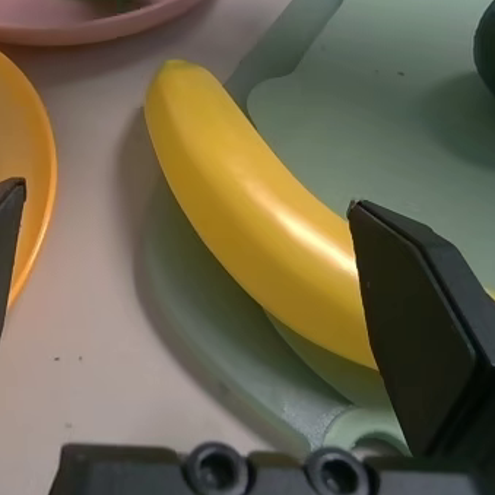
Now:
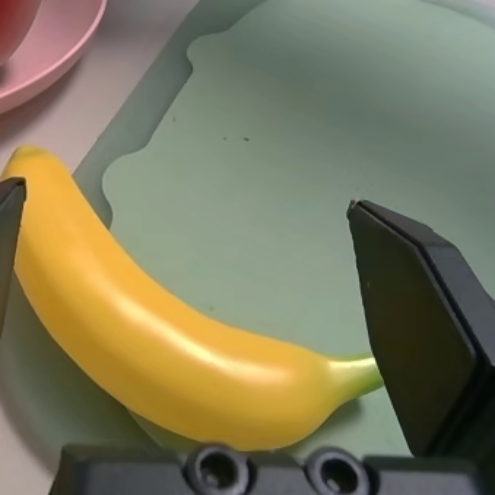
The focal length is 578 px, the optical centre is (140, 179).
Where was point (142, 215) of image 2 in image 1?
[289, 138]
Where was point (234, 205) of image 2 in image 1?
[386, 137]
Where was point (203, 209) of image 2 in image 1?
[353, 138]
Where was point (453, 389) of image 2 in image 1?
on the gripper
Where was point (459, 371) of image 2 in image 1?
on the gripper
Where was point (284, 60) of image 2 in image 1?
out of view
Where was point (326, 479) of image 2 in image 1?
on the gripper
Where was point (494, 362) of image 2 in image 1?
on the gripper
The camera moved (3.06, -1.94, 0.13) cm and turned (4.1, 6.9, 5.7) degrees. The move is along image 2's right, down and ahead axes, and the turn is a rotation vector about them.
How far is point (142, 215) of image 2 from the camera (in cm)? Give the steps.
In image 1: (289, 138)
Lens distortion: small
Corrected for the turn = (289, 138) rotated by (-4.1, -6.9, -5.7) degrees = (214, 169)
Shift in x = 214 - 142 = 72 px
Pixels from centre = 214 - 140 = 74 px
Depth = (focal length * move right - pixels from centre * move ahead) / shift = (578 * 3.06 - 74 * 0.13) / 72 = (1768.68 - 9.62) / 72 = 1759.06 / 72 = 24.4 cm
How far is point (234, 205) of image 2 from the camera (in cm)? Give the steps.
In image 1: (386, 137)
Lens distortion: small
Corrected for the turn = (386, 137) rotated by (-4.1, -6.9, -5.7) degrees = (304, 160)
Shift in x = 304 - 234 = 70 px
Pixels from centre = 304 - 140 = 164 px
Depth = (focal length * move right - pixels from centre * move ahead) / shift = (578 * 3.06 - 164 * 0.13) / 70 = (1768.68 - 21.32) / 70 = 1747.36 / 70 = 25.0 cm
